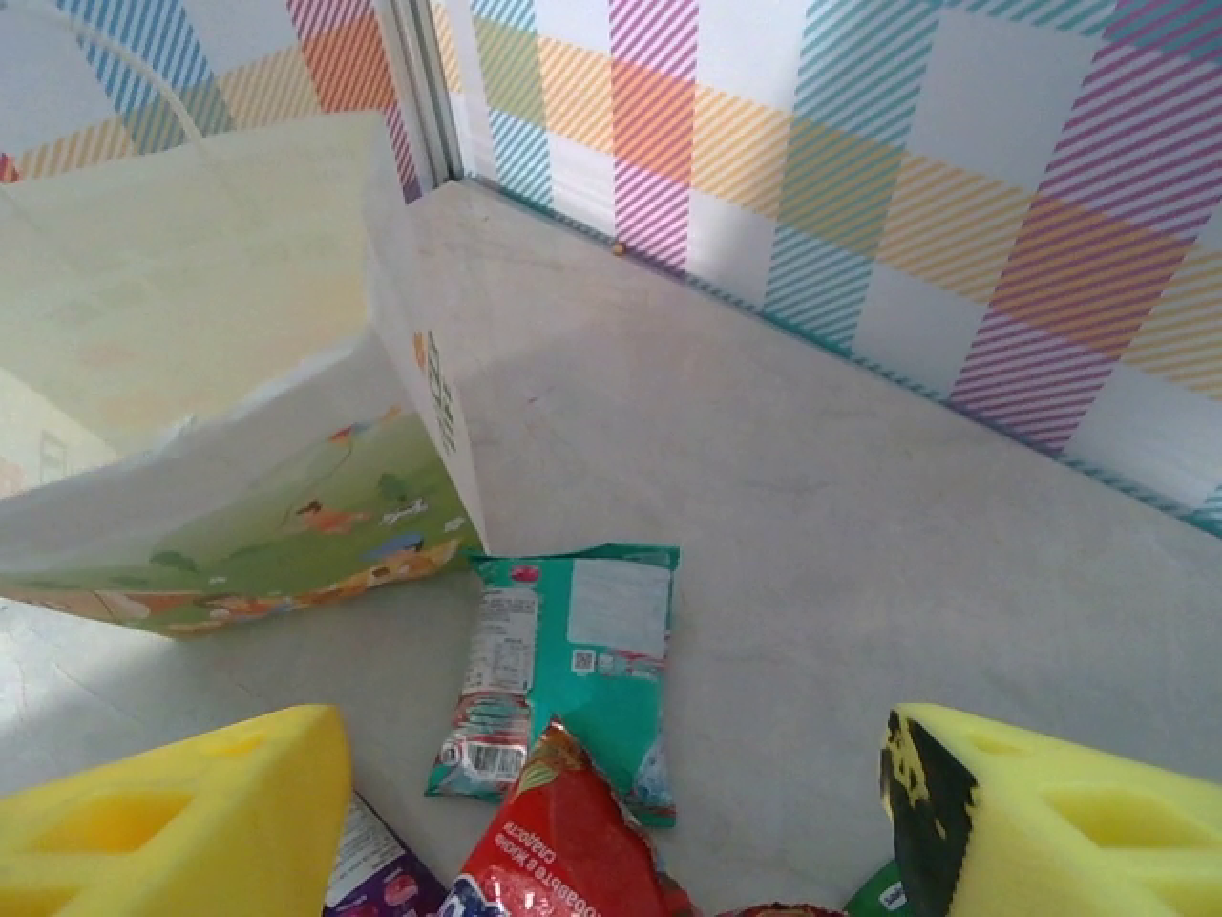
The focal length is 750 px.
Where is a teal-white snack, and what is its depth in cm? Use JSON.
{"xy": [569, 639], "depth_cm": 41.6}
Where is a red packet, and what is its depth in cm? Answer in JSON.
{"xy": [562, 851], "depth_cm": 30.2}
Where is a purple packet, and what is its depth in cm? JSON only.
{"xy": [379, 879], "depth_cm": 35.4}
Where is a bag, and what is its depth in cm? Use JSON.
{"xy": [260, 514], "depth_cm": 33.4}
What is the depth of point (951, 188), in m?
0.491
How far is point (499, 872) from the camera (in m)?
0.306
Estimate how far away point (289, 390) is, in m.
0.272
